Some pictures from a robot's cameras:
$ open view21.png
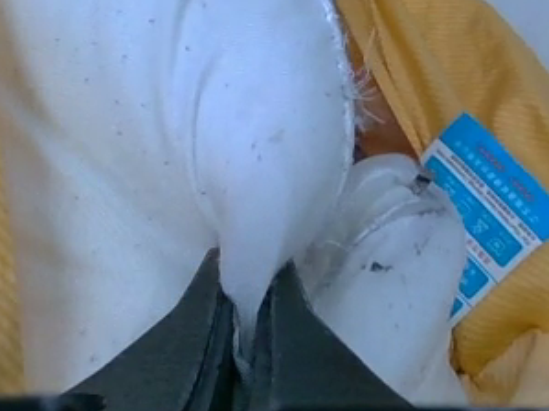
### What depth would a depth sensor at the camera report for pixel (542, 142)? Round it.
14 inches

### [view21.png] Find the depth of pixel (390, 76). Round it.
14 inches

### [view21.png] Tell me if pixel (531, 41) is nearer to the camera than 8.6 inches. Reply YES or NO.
NO

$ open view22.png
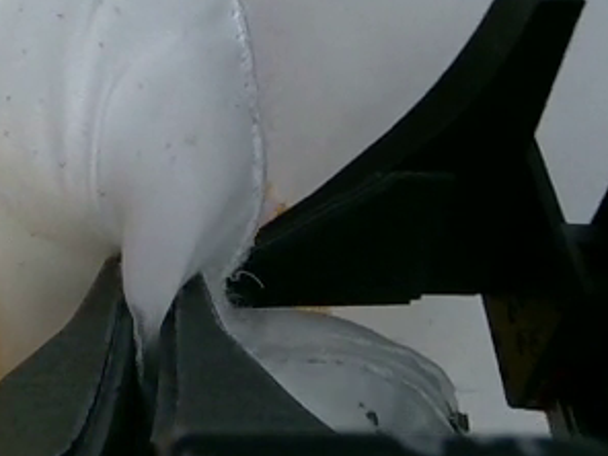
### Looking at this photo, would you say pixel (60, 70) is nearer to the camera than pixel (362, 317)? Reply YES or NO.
YES

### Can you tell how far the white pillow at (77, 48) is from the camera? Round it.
6 inches

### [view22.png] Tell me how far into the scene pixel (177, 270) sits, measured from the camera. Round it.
5 inches

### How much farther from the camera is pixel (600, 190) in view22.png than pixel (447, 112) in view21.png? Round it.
8 inches

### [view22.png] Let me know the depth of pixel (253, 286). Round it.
9 inches

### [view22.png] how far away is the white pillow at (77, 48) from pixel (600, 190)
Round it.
19 inches

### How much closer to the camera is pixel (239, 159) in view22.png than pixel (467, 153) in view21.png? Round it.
8 inches

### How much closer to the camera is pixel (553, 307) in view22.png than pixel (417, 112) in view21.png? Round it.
7 inches

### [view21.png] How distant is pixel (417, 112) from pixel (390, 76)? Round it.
1 inch

